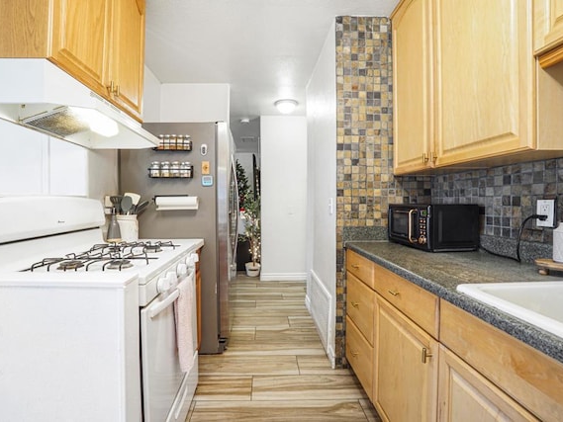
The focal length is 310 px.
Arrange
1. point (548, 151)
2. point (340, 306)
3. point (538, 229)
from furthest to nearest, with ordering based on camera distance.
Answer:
point (340, 306) > point (538, 229) > point (548, 151)

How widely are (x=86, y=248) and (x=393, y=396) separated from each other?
5.41 feet

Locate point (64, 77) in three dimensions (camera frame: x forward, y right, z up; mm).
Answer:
(1138, -821, 505)

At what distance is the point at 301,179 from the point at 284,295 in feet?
5.30

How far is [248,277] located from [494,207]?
11.0 ft

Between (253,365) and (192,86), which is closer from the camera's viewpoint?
(253,365)

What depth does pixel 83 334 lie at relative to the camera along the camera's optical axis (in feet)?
3.03

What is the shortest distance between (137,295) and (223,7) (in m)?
1.80

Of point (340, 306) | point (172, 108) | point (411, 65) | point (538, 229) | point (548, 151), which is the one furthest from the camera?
point (172, 108)

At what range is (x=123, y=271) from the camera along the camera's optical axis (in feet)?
3.52

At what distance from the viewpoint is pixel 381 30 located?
6.70ft

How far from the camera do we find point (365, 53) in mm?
2028

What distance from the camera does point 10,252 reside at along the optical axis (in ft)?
3.80

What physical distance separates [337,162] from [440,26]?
870 millimetres

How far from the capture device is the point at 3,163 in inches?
52.3

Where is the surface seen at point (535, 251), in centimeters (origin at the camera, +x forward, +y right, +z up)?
(136, 109, -17)

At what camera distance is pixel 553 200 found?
128 cm

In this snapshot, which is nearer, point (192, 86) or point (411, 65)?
point (411, 65)

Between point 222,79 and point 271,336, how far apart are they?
2444mm

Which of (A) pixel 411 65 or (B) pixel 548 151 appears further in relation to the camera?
(A) pixel 411 65

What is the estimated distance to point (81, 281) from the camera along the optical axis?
920mm

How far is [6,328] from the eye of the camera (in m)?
0.92

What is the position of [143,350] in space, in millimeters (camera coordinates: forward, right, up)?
(1084, -493, -499)
